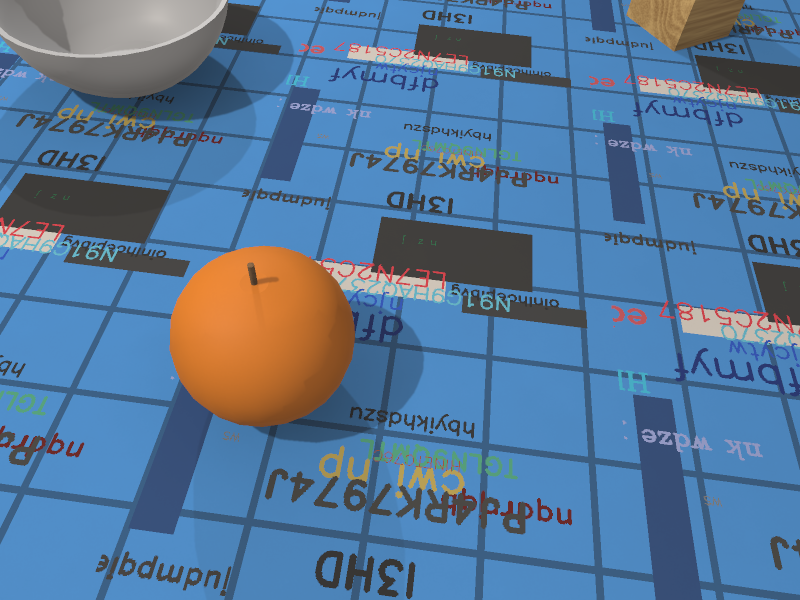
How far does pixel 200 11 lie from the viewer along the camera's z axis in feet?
1.454

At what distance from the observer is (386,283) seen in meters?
0.336

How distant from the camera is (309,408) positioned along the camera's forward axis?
10.14 inches

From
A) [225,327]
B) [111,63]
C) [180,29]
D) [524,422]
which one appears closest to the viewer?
[225,327]

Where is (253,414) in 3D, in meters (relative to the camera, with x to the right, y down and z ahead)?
(-0.055, 0.043, 0.248)

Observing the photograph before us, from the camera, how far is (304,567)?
0.817 feet

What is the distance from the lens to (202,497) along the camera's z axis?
10.37 inches

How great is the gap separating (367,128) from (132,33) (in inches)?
7.31

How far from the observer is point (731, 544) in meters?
0.262

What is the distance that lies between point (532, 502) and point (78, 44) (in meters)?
0.405

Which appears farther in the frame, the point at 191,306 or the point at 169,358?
the point at 169,358

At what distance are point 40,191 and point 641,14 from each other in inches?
17.06

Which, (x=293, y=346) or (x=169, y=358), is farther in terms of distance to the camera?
(x=169, y=358)

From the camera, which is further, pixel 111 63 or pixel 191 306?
pixel 111 63

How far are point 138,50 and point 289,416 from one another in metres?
0.233

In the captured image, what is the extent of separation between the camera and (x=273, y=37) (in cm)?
46.9

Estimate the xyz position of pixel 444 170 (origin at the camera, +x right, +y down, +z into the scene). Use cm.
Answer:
(2.6, -7.7, 39.1)

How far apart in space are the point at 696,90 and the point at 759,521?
305 millimetres

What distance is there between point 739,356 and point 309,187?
0.792ft

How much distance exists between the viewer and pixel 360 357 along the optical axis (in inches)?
12.11

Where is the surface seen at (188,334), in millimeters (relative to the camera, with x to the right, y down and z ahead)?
(-78, 13, 242)

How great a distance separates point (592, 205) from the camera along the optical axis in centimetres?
37.9

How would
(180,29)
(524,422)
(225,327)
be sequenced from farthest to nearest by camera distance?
(180,29)
(524,422)
(225,327)
